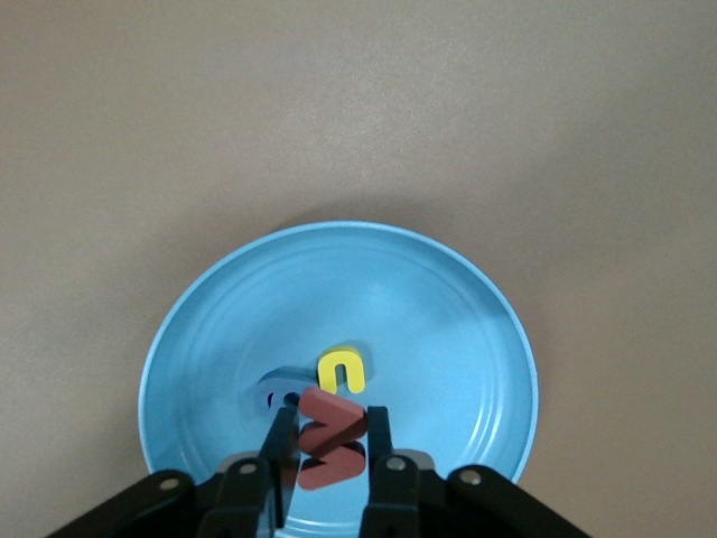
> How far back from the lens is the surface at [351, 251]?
8.4 inches
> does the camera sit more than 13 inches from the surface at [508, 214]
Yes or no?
no
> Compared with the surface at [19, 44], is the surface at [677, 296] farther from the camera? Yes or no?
yes
